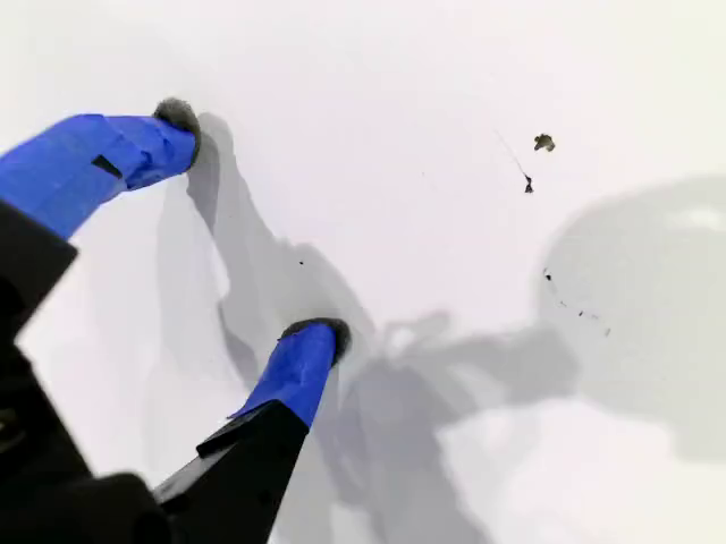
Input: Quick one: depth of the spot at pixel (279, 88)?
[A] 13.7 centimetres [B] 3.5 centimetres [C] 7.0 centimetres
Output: A
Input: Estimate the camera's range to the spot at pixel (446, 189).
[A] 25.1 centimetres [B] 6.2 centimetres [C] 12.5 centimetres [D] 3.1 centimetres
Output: C
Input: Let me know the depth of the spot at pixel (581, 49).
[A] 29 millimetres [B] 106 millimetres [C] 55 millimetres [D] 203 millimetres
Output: B
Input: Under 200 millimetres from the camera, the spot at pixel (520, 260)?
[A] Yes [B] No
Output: A
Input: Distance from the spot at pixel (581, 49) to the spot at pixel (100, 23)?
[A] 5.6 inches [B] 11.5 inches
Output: A
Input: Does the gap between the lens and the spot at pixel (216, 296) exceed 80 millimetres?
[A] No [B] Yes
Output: B
